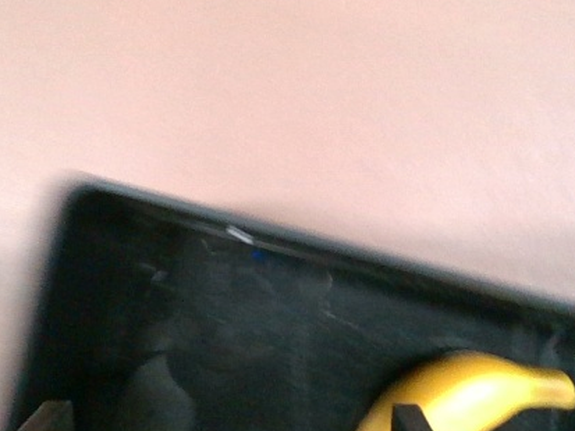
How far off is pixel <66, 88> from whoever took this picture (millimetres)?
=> 292 millimetres
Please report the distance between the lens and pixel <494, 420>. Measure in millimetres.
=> 265 millimetres
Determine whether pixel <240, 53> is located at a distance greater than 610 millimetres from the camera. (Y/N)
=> N
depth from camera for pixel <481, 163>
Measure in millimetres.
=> 295 millimetres
